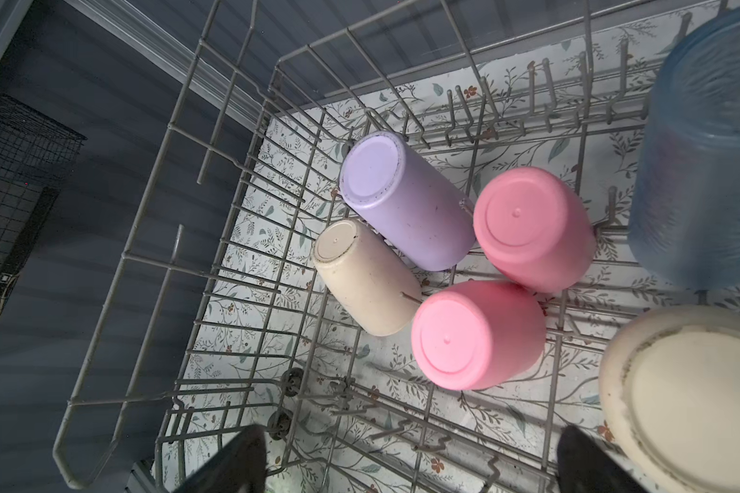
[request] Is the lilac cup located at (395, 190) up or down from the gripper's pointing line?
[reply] Up.
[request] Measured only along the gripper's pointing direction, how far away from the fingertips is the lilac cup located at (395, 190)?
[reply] Approximately 6.3 inches.
